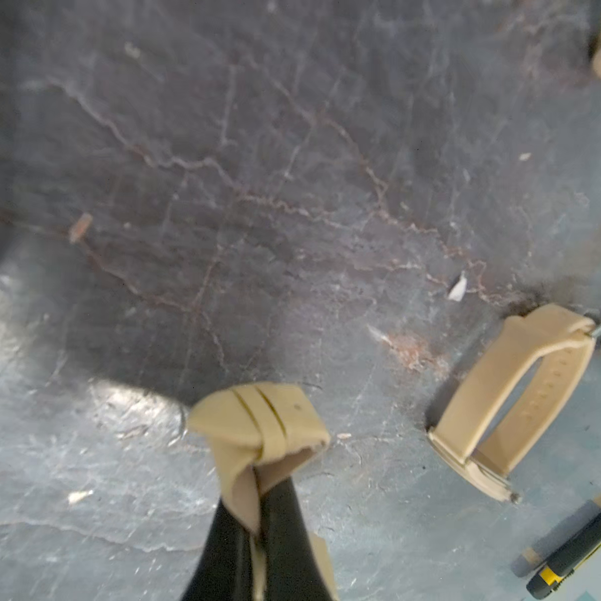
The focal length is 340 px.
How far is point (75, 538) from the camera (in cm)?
10.1
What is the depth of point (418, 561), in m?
0.23
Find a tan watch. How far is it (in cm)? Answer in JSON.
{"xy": [552, 334], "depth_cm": 12.1}
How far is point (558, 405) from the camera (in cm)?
14.2
